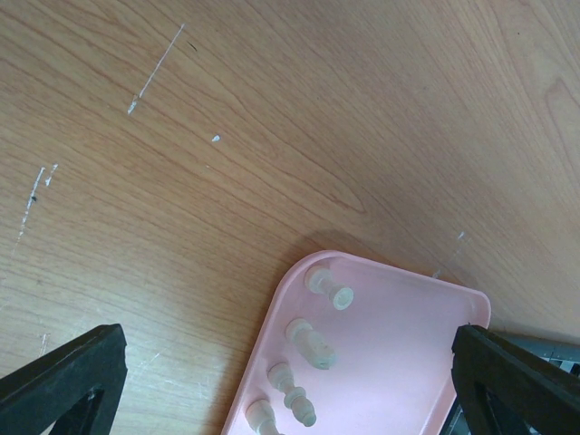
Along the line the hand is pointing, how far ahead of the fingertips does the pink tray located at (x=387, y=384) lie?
Approx. 13.3 centimeters

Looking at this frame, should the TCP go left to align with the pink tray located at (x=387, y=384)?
No

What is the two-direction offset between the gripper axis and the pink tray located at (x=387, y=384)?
Right by 8.1 centimeters, down by 17.2 centimeters

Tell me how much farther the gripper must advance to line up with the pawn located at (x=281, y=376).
Approx. 8.9 centimeters

